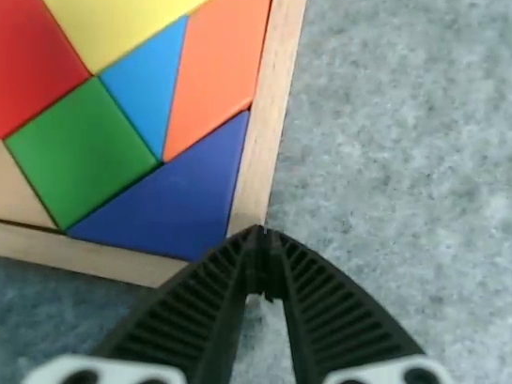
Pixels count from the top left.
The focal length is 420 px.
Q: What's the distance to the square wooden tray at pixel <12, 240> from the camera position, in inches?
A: 5.1 inches
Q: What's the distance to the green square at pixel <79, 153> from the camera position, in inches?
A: 5.2 inches
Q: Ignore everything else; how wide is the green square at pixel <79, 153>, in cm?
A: 3.5 centimeters
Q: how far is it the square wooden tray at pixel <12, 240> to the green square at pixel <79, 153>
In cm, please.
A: 3.4 centimeters
